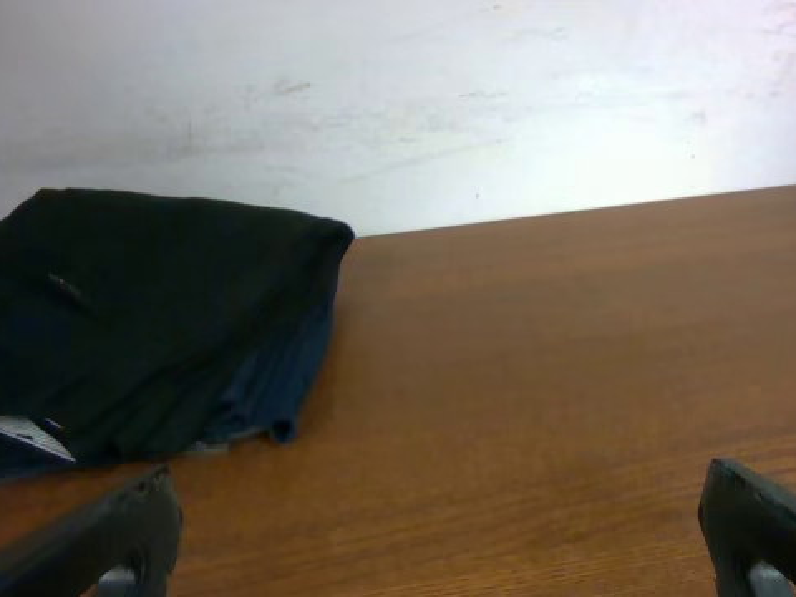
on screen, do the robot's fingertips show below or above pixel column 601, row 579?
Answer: Above.
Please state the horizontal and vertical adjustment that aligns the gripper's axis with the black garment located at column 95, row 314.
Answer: Left: 9.4 in, down: 3.9 in.
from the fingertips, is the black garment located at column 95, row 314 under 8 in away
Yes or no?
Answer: No.
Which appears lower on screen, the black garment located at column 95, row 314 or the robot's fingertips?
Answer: The robot's fingertips.
